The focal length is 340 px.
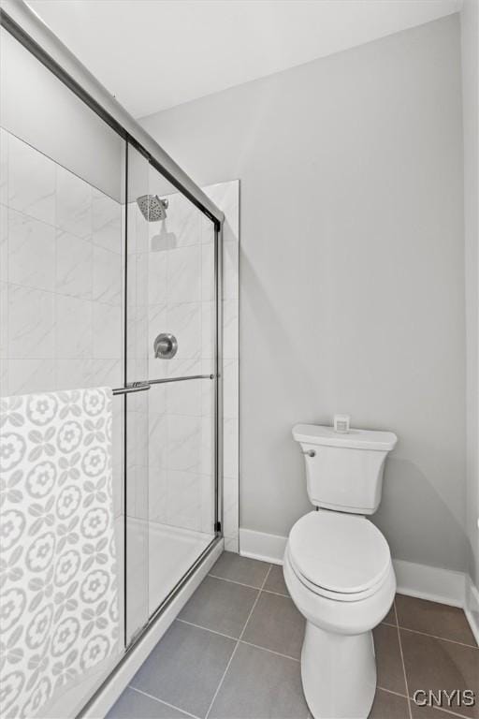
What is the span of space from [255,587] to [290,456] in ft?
1.98

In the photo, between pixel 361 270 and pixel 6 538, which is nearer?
pixel 6 538

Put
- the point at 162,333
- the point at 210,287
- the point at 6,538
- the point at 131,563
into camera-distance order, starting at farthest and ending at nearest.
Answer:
the point at 210,287 → the point at 162,333 → the point at 131,563 → the point at 6,538

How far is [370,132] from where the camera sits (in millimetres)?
1570

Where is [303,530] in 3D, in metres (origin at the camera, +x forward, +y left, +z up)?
(1.21, -0.23, -0.61)

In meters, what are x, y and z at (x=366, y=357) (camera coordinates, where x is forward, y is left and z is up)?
(1.57, -0.59, 0.01)

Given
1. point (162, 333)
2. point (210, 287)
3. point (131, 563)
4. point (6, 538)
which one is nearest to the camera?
point (6, 538)

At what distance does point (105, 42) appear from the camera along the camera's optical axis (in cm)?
158

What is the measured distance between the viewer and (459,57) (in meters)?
1.43

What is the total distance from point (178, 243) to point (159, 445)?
0.88 metres

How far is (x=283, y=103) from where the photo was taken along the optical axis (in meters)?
1.73

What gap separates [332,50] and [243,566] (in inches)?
101

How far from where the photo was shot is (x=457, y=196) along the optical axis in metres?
1.43

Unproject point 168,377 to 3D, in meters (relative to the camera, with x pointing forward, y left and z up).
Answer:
(1.44, 0.30, -0.08)

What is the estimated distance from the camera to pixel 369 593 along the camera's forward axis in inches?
36.8

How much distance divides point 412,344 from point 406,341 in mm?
26

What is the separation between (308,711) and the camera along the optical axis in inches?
39.5

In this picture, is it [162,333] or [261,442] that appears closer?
[162,333]

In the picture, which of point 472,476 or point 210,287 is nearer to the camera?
point 472,476

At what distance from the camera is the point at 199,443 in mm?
1699

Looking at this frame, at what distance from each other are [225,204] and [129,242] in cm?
83

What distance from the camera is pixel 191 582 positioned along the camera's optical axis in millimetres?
1482

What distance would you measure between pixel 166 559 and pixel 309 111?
2.20m
